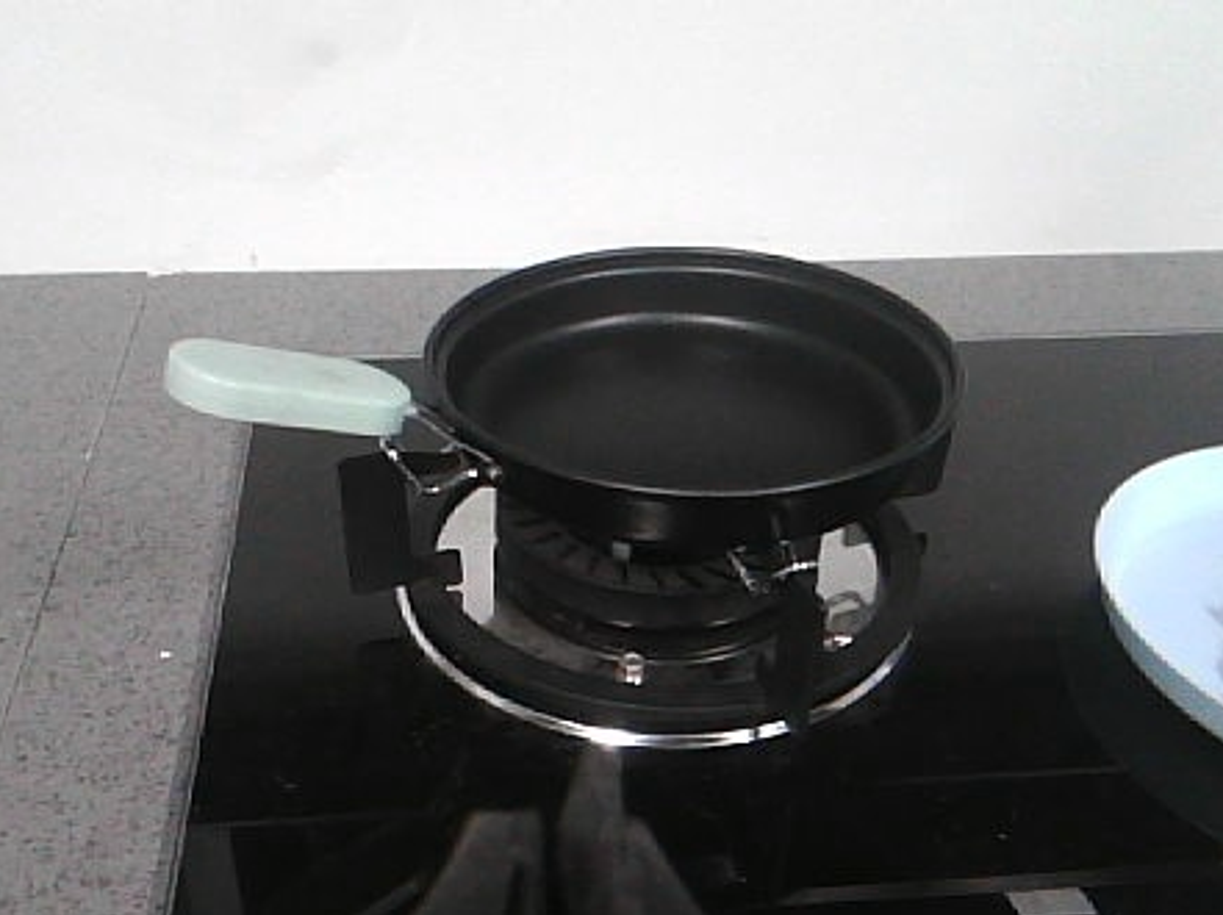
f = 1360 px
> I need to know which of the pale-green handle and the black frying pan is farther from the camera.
The black frying pan
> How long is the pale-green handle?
Around 0.06 m
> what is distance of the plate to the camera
Around 0.49 m
